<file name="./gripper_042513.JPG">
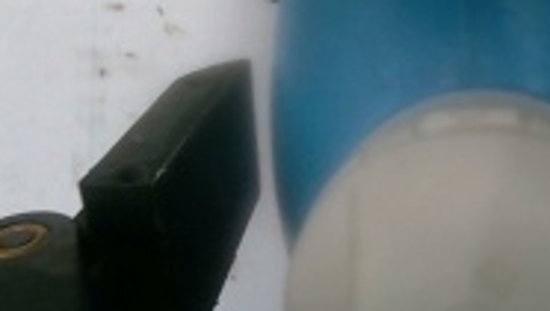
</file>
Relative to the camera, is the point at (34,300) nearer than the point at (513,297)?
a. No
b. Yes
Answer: a. No
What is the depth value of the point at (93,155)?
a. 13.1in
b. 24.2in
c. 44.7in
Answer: a. 13.1in
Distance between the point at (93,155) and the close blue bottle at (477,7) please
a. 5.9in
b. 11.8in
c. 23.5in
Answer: b. 11.8in
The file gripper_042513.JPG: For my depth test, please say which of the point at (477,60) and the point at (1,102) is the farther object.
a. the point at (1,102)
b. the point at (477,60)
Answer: a. the point at (1,102)
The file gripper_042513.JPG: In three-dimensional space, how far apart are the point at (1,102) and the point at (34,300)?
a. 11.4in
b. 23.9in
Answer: a. 11.4in
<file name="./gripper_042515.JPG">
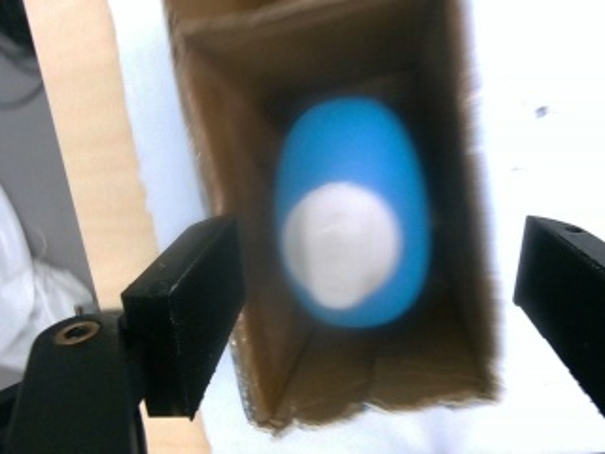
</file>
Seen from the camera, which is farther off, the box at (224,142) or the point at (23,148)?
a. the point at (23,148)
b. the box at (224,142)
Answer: a. the point at (23,148)
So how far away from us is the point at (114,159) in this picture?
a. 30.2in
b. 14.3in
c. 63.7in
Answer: b. 14.3in
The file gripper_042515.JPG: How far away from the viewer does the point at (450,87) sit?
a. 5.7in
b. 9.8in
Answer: a. 5.7in
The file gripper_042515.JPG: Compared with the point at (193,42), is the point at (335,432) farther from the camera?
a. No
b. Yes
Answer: b. Yes
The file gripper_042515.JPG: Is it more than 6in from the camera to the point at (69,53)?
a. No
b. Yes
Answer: b. Yes
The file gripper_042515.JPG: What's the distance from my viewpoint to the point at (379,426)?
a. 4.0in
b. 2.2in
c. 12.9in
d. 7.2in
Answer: c. 12.9in
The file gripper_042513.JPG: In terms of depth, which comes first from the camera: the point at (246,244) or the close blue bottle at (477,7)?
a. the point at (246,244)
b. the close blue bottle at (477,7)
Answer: b. the close blue bottle at (477,7)
